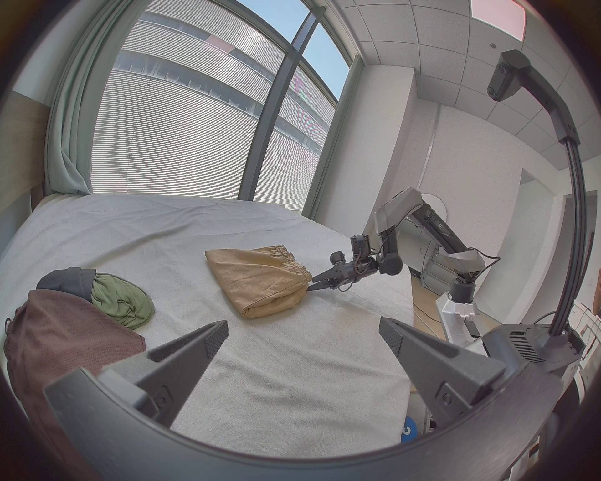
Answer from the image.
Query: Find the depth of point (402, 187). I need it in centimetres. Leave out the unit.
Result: 225.8
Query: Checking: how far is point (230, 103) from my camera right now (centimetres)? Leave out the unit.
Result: 100.7
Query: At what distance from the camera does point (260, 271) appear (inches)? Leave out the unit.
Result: 15.8
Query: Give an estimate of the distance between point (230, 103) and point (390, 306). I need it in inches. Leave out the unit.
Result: 66.5
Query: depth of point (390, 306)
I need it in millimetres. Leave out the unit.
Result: 519
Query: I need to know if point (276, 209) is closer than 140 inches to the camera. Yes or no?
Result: yes
